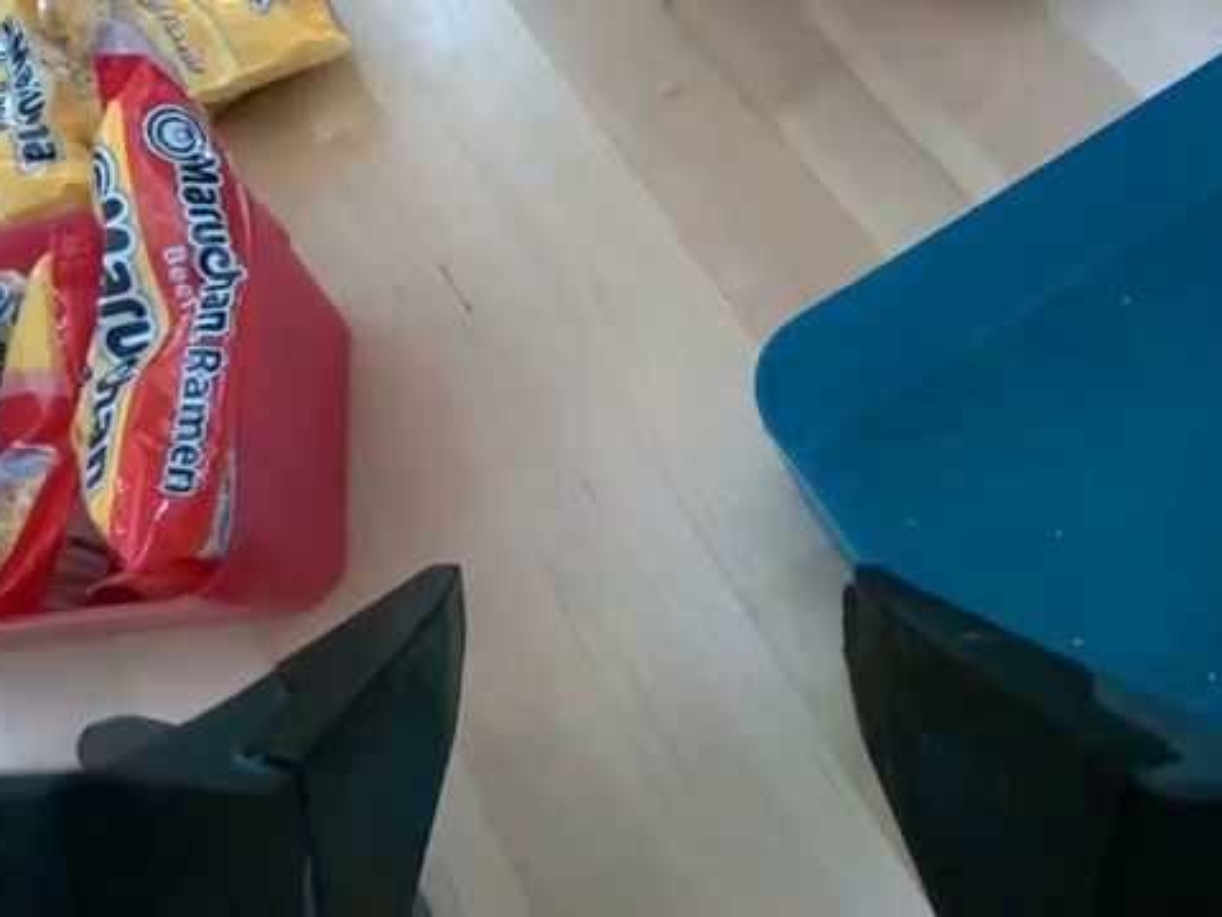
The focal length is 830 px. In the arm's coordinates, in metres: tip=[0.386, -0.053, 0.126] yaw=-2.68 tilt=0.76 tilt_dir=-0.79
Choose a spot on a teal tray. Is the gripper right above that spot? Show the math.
Teal tray: at (1129, 459)
Going straight down, the gripper lands at: (769, 688)
Offset right in the image ≈ 0.100 m
Offset up in the image ≈ 0.057 m
Image right, in the arm's axes = (cos(yaw), sin(yaw)) = (cos(-2.68), sin(-2.68)) = (-0.895, -0.445)
Image up, in the arm's axes = (-sin(yaw), cos(yaw)) = (0.445, -0.895)
Move = offset right × image right + offset up × image up = 0.100 × (-0.895, -0.445) + 0.057 × (0.445, -0.895) = (-0.064, -0.096) m
Target = tip + move = (0.386, -0.053) + (-0.064, -0.096) = (0.322, -0.149) m
Distance to move = √((-0.064)² + (-0.096)²) = 0.115 m
Lined up (within 0.02 m)? 0.115 ≥ 0.02, so no
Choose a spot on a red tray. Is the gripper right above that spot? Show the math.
Red tray: at (278, 447)
Going straight down, the gripper lands at: (769, 688)
Offset right in the image ≈ -0.120 m
Offset up in the image ≈ 0.060 m
Image right, in the arm's axes = (cos(yaw), sin(yaw)) = (cos(-2.68), sin(-2.68)) = (-0.895, -0.445)
Image up, in the arm's axes = (-sin(yaw), cos(yaw)) = (0.445, -0.895)
Move = offset right × image right + offset up × image up = -0.120 × (-0.895, -0.445) + 0.060 × (0.445, -0.895) = (0.134, 0.000) m
Target = tip + move = (0.386, -0.053) + (0.134, 0.000) = (0.520, -0.053) m
Distance to move = √(0.134² + 0.000²) = 0.134 m
Lined up (within 0.02 m)? 0.134 ≥ 0.02, so no
